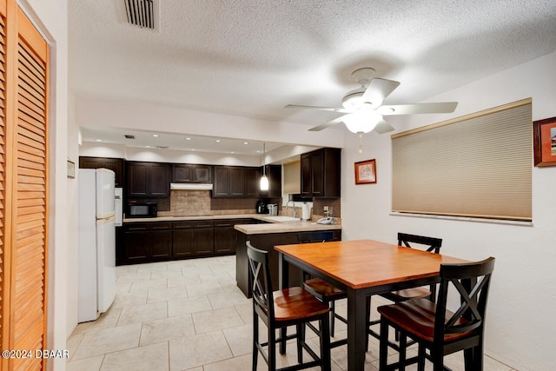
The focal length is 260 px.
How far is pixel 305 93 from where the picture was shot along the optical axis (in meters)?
2.70

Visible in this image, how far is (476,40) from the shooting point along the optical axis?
1.78m

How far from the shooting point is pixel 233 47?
1881 millimetres

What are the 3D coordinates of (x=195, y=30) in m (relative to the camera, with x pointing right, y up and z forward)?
(-0.54, 1.01, 1.69)

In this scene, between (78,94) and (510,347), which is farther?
(78,94)

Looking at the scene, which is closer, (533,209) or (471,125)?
(533,209)

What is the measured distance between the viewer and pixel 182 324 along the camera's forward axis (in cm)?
277

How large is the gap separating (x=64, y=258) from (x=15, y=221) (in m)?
0.52

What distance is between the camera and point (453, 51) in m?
1.92

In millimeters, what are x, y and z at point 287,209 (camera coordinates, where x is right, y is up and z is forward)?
(211, -562, 5953)

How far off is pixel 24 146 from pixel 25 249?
0.40 metres

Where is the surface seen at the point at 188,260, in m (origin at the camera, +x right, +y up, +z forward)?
(-1.89, -1.59, 5.48)

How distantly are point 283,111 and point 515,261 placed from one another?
2734 millimetres

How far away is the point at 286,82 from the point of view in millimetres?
2447

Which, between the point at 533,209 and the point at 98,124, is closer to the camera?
the point at 533,209

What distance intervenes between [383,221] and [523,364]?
173cm

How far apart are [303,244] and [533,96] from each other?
2247mm

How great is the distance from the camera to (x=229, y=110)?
10.7 ft

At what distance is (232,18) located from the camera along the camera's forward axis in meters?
1.58

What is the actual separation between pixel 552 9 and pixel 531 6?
15 centimetres

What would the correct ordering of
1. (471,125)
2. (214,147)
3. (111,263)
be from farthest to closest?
(214,147) → (111,263) → (471,125)

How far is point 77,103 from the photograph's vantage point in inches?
109

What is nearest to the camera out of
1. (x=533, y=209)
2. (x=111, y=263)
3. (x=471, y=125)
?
(x=533, y=209)
